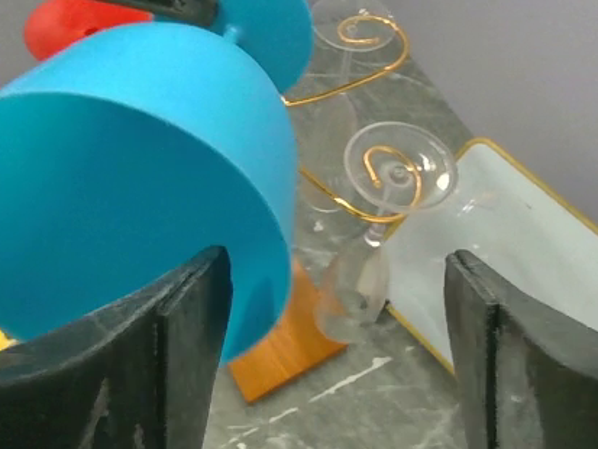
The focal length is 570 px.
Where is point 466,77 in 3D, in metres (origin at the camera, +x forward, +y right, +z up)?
(0.755, 0.231, 0.202)

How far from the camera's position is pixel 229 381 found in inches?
23.54

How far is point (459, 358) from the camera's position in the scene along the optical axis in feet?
0.45

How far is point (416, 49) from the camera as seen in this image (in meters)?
0.85

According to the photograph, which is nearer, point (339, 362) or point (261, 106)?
point (261, 106)

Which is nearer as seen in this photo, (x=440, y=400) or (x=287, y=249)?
(x=287, y=249)

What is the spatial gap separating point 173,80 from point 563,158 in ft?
2.02

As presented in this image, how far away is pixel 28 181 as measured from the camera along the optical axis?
0.14 meters

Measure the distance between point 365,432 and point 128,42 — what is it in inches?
20.26

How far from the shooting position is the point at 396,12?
85.7 centimetres

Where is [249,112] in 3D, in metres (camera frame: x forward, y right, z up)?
(0.144, -0.012, 0.028)

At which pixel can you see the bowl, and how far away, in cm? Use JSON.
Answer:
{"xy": [104, 180], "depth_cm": 14.2}

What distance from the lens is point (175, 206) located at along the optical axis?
14.5 cm

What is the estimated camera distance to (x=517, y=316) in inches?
3.70

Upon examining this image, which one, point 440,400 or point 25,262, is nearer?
point 25,262

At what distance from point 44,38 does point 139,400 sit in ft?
1.08

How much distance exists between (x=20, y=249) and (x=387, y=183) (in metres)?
0.23

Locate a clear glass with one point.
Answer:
(385, 194)

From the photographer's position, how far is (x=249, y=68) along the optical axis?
16.4 centimetres
